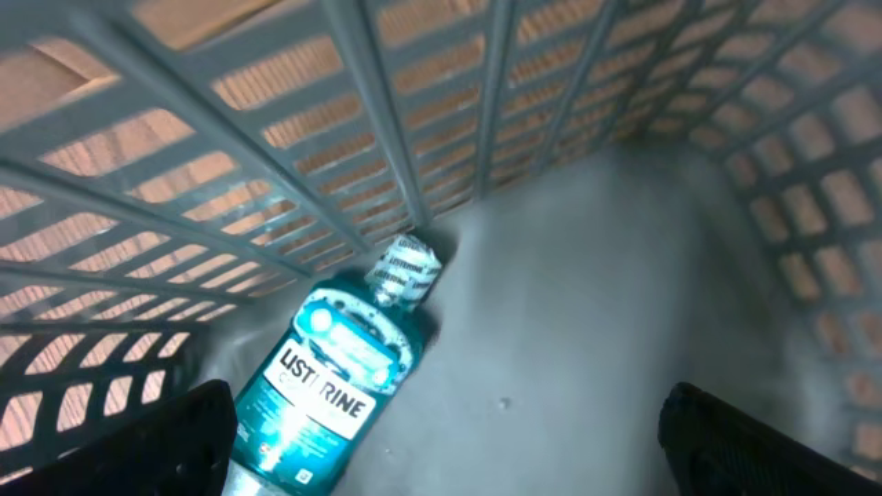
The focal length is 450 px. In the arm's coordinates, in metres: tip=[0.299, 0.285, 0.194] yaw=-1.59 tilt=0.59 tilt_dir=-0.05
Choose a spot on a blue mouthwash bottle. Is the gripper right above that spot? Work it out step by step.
Blue mouthwash bottle: at (317, 393)
Where the gripper would land: (435, 344)
Error right in the picture ~ -0.061 m
Error up in the picture ~ -0.023 m
Picture right, in the arm's axes = (cos(yaw), sin(yaw)) = (cos(-1.59), sin(-1.59)) = (-0.019, -1.000)
Picture up, in the arm's axes = (-sin(yaw), cos(yaw)) = (1.000, -0.019)
Move = error right * picture right + error up * picture up = -0.061 * (-0.019, -1.000) + (-0.023) * (1.000, -0.019) = (-0.022, 0.061) m
New position = tip + move = (0.299, 0.285) + (-0.022, 0.061) = (0.277, 0.346) m
Distance to move = sqrt((-0.022)**2 + 0.061**2) = 0.065 m
Lined up (within 0.02 m)? 0.065 >= 0.02, so no
